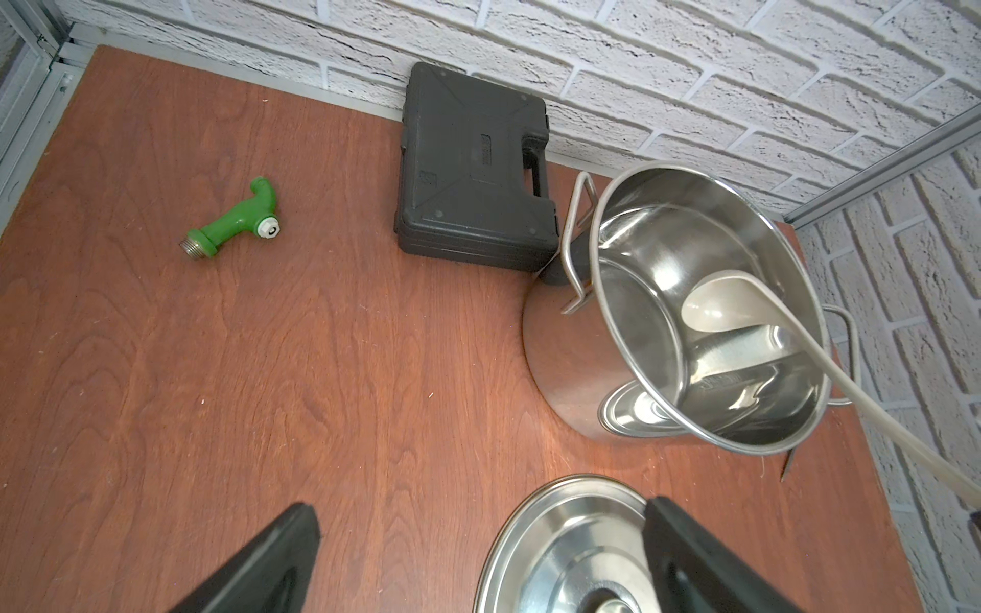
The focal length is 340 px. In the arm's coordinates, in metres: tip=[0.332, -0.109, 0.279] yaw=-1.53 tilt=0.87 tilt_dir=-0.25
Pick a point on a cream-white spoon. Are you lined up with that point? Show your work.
Cream-white spoon: pixel (730, 301)
Going straight down, the gripper lands at: (393, 468)
Offset right in the picture ≈ 0.304 m
Offset up in the picture ≈ 0.146 m
Picture right, in the arm's axes = (cos(yaw), sin(yaw)) = (cos(-1.53), sin(-1.53)) = (0.041, -0.999)
Picture up, in the arm's axes = (-sin(yaw), cos(yaw)) = (0.999, 0.041)
Move = offset right × picture right + offset up × picture up = 0.304 × (0.041, -0.999) + 0.146 × (0.999, 0.041) = (0.158, -0.298) m
Goal = tip + move = (0.332, -0.109) + (0.158, -0.298) = (0.490, -0.407) m
Length of the move = √(0.158² + (-0.298)²) = 0.337 m
Lined up (within 0.02 m)? 0.337 ≥ 0.02, so no
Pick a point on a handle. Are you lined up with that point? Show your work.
Handle: pixel (584, 180)
Going straight down, the gripper lands at: (393, 468)
Offset right in the picture ≈ 0.125 m
Offset up in the picture ≈ 0.218 m
Picture right, in the arm's axes = (cos(yaw), sin(yaw)) = (cos(-1.53), sin(-1.53)) = (0.041, -0.999)
Picture up, in the arm's axes = (-sin(yaw), cos(yaw)) = (0.999, 0.041)
Move = offset right × picture right + offset up × picture up = 0.125 × (0.041, -0.999) + 0.218 × (0.999, 0.041) = (0.223, -0.116) m
Goal = tip + move = (0.332, -0.109) + (0.223, -0.116) = (0.555, -0.225) m
Length of the move = √(0.223² + (-0.116)²) = 0.251 m
Lined up (within 0.02 m)? 0.251 ≥ 0.02, so no
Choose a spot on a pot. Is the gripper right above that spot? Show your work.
Pot: pixel (635, 377)
Going straight down, the gripper lands at: (393, 468)
Offset right in the picture ≈ 0.151 m
Offset up in the picture ≈ 0.061 m
Picture right, in the arm's axes = (cos(yaw), sin(yaw)) = (cos(-1.53), sin(-1.53)) = (0.041, -0.999)
Picture up, in the arm's axes = (-sin(yaw), cos(yaw)) = (0.999, 0.041)
Move = offset right × picture right + offset up × picture up = 0.151 × (0.041, -0.999) + 0.061 × (0.999, 0.041) = (0.067, -0.148) m
Goal = tip + move = (0.332, -0.109) + (0.067, -0.148) = (0.399, -0.257) m
Length of the move = √(0.067² + (-0.148)²) = 0.162 m
Lined up (within 0.02 m)? 0.162 ≥ 0.02, so no
